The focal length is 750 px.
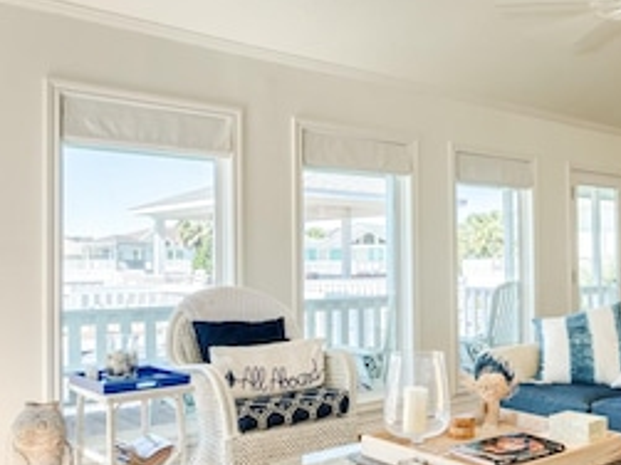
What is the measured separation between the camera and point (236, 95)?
450 centimetres

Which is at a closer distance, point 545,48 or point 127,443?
point 127,443

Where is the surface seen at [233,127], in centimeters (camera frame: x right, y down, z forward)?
(-39, -59, 446)

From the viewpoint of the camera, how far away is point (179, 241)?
4.44 meters

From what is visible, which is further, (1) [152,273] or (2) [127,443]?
(1) [152,273]

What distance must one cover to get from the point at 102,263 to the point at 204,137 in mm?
846

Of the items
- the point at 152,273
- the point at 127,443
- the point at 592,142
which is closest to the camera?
the point at 127,443

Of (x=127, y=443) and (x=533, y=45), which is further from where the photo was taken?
(x=533, y=45)

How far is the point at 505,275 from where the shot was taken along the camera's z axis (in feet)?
18.8

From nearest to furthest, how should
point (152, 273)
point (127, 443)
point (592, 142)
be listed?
point (127, 443), point (152, 273), point (592, 142)

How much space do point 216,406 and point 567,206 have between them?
363cm

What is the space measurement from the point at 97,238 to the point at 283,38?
1.48 metres

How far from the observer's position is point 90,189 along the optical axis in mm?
4220

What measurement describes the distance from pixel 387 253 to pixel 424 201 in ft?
1.45

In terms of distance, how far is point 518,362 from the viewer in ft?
13.1

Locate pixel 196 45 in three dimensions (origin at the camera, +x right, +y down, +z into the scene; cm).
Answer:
(-57, -101, 437)

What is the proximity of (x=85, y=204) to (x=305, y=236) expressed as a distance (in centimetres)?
124

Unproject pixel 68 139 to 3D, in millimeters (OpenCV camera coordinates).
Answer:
(-1123, -448, 4059)

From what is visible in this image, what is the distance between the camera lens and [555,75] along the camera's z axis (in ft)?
17.3

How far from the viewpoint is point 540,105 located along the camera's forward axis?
18.5 ft

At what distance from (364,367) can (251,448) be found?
58.8 inches

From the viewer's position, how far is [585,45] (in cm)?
497

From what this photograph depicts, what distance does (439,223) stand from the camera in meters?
5.23
